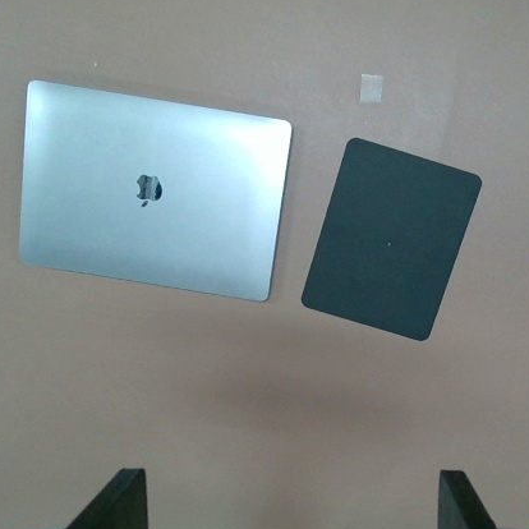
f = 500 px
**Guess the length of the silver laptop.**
About 30.4 cm, I think.

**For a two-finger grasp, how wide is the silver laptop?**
20.8 cm, roughly.

